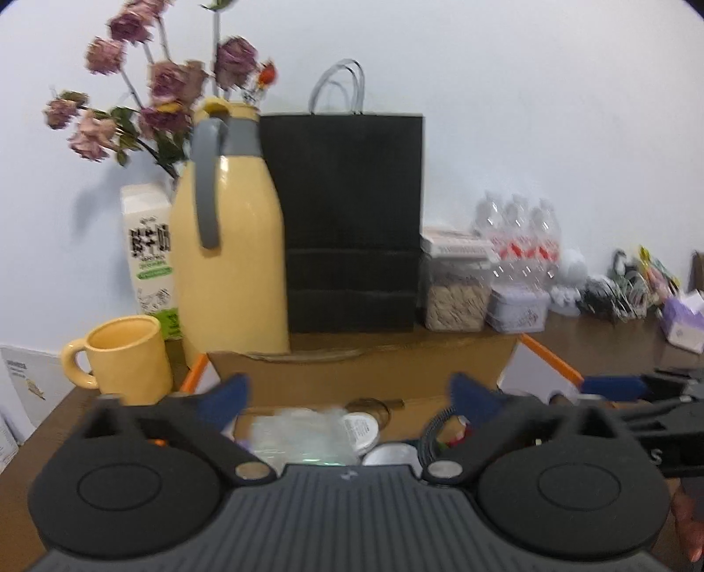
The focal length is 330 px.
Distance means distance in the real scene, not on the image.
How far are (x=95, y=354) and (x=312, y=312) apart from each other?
314mm

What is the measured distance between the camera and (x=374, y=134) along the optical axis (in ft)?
1.394

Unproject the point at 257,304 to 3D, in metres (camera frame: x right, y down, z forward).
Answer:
(-0.102, 0.012, 0.353)

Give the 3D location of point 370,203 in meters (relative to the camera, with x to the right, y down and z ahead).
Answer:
(0.030, -0.129, 0.454)

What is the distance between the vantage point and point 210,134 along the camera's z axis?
251mm

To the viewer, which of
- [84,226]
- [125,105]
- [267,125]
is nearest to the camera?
[267,125]

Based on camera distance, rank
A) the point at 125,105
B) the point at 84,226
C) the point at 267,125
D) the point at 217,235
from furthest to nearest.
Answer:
the point at 84,226 → the point at 125,105 → the point at 267,125 → the point at 217,235

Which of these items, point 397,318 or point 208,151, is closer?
point 208,151

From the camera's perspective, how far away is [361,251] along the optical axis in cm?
47.3

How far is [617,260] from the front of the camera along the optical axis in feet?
1.976

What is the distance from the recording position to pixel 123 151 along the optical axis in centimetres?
34.7

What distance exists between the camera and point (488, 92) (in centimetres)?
50.4

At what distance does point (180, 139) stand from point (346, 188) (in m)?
0.259

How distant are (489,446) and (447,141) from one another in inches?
22.90

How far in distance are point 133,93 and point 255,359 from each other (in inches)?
23.48

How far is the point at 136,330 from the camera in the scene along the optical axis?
0.332 meters

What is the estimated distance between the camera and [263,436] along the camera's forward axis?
0.515 feet

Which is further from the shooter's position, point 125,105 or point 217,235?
point 125,105

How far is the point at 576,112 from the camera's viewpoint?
512 mm

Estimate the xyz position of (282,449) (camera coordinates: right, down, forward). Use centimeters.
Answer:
(-3.3, 7.6, 14.6)

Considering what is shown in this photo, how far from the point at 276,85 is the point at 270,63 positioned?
216mm

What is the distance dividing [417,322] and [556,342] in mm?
242
